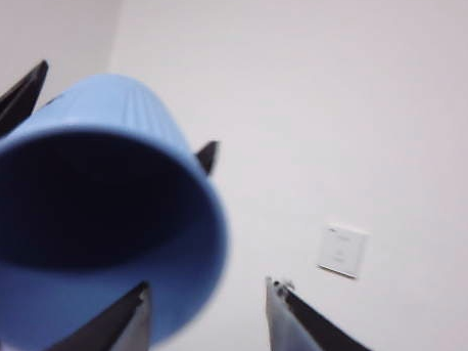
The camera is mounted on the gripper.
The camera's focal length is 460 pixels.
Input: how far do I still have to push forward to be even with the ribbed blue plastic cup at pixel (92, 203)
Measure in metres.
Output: Looks like 0.073m.
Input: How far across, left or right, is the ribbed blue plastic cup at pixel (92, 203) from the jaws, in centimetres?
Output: It comes to 5.4cm left.
